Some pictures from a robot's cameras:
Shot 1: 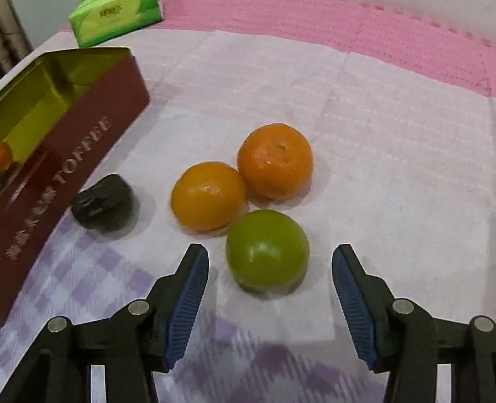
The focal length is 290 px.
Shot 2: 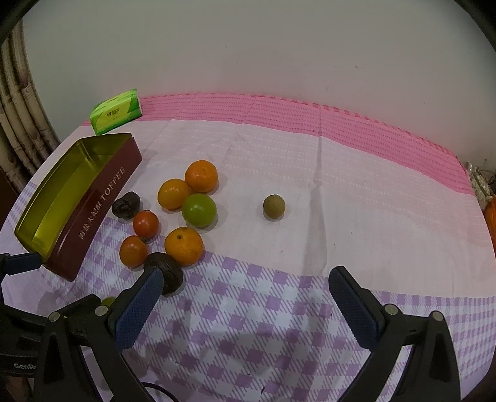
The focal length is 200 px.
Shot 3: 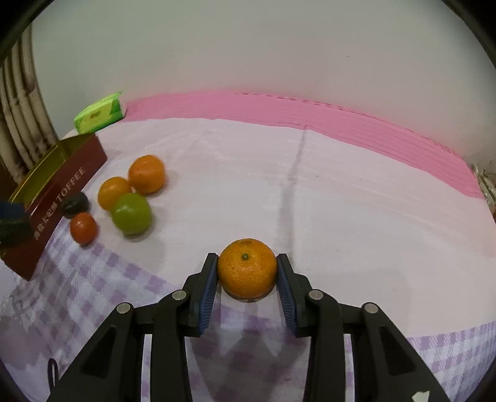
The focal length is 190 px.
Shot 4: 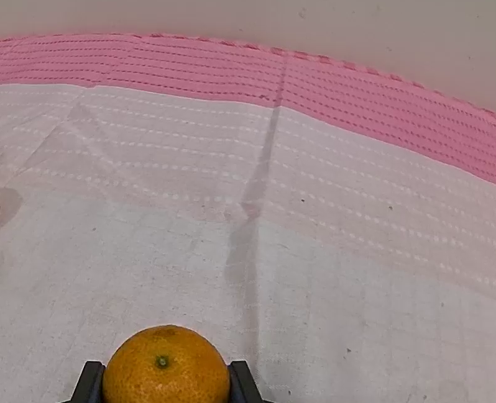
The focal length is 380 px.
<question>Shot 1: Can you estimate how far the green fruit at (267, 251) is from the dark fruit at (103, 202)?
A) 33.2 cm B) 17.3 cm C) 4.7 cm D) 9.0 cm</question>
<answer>D</answer>
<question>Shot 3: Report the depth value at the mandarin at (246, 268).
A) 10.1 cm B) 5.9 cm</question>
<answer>A</answer>
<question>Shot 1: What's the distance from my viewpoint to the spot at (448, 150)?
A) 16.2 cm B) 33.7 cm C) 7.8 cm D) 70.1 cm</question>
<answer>A</answer>
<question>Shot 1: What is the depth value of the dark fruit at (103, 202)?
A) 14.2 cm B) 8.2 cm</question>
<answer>A</answer>
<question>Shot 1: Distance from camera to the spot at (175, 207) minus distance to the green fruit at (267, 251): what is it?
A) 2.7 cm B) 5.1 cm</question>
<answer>A</answer>
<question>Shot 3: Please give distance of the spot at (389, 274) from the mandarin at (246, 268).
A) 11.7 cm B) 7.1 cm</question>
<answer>A</answer>
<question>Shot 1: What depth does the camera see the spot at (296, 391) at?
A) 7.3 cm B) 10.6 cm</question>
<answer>B</answer>
